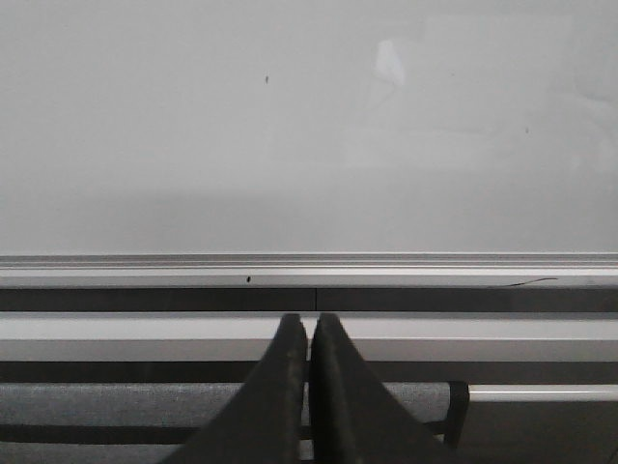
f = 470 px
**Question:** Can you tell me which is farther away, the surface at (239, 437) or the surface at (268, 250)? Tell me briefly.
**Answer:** The more distant is the surface at (268, 250).

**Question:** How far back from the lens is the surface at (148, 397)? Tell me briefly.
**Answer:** I'd estimate 286 mm.

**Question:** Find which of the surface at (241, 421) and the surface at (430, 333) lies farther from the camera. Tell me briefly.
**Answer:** My answer is the surface at (430, 333).

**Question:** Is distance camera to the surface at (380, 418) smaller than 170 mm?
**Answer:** yep

